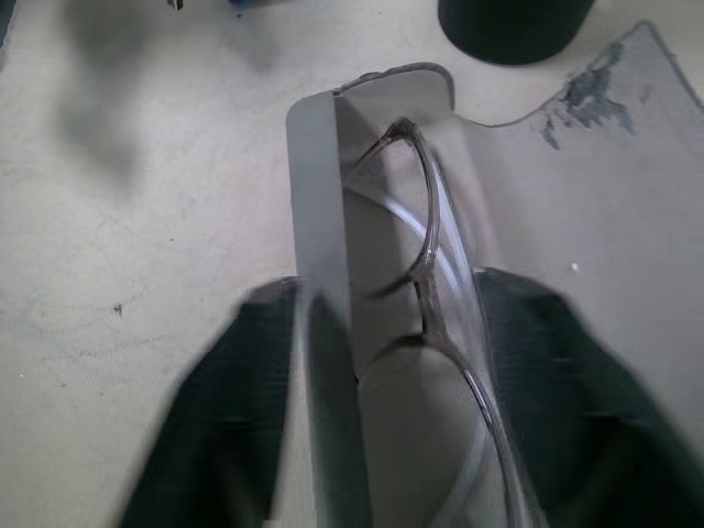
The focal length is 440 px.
- What's the camera depth reading for pixel column 262, row 351? (Unit: metres)
- about 0.075 meters
- Looking at this photo, what's the depth of pixel column 185, row 231? (Unit: metres)
- about 0.158 meters
- Check whether the distance from the camera to pixel column 122, row 268 is below 0.074 meters.
- no
- depth of pixel column 138, row 300
(Unit: metres)
- about 0.148 meters
